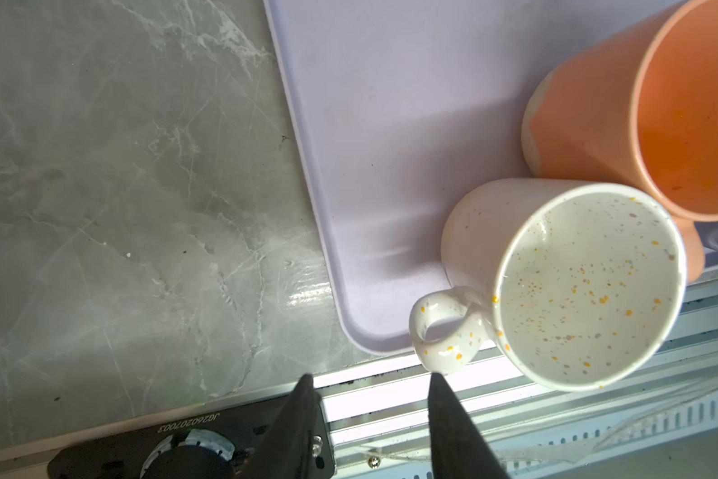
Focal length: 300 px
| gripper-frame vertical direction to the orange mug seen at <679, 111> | Up. |
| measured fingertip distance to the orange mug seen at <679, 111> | 22.3 centimeters. |
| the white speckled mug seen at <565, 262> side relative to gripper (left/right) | Right. |
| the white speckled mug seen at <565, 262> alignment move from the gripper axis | 12.7 centimeters right; 2.7 centimeters down. |
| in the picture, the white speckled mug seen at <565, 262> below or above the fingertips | Above. |
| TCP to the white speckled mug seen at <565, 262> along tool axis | 10.5 centimeters. |
